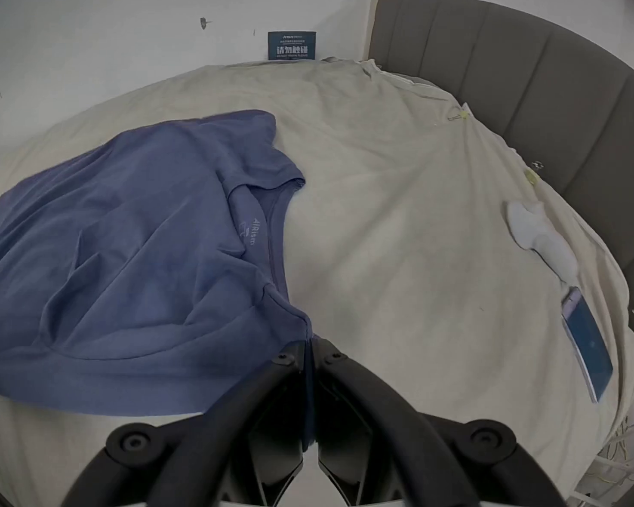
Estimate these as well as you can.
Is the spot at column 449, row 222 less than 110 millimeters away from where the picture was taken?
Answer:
no
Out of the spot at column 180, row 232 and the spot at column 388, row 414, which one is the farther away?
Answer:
spot at column 180, row 232
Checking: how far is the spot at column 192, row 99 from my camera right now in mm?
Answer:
404
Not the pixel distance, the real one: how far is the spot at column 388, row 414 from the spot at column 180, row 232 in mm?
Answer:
208
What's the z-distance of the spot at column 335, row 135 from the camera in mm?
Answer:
314
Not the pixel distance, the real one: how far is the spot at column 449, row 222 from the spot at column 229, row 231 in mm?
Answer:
220
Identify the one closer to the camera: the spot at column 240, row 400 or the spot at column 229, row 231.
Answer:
spot at column 240, row 400
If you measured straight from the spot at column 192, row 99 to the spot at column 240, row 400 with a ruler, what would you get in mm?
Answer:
556
